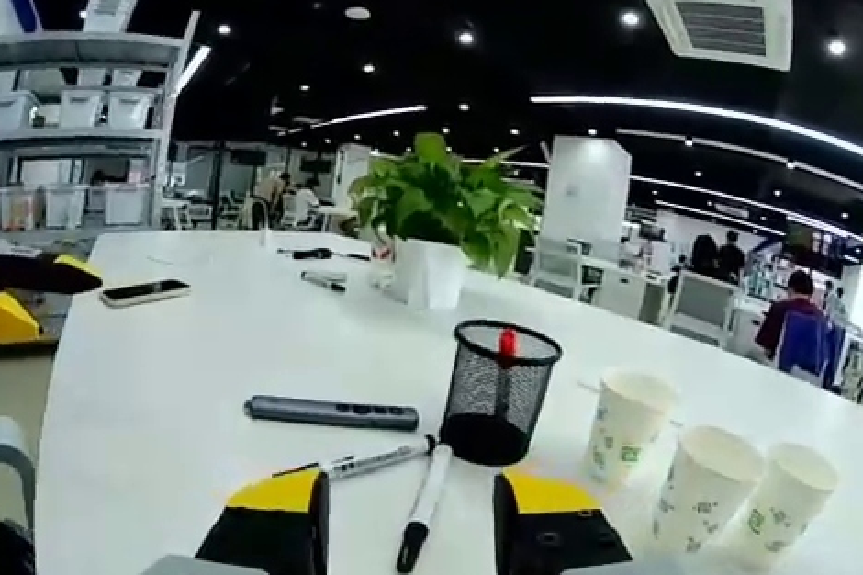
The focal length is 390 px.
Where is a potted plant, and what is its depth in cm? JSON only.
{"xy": [452, 212], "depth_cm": 64.8}
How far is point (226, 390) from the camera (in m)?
0.340
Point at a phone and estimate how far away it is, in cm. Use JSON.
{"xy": [131, 294], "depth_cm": 52.6}
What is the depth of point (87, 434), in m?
0.218
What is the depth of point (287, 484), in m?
0.094
